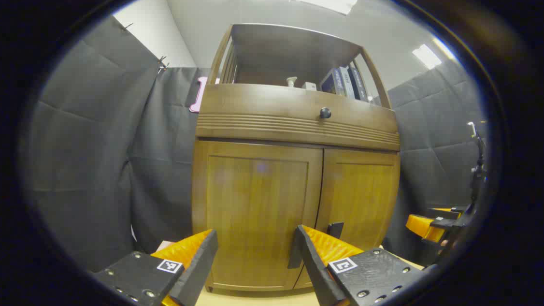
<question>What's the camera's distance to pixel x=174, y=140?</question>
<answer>About 577 millimetres</answer>
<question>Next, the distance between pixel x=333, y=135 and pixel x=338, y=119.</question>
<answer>About 40 millimetres</answer>
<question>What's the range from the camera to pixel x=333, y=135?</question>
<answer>About 258 millimetres</answer>
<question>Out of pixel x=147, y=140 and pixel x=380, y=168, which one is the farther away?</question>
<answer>Pixel x=147, y=140</answer>
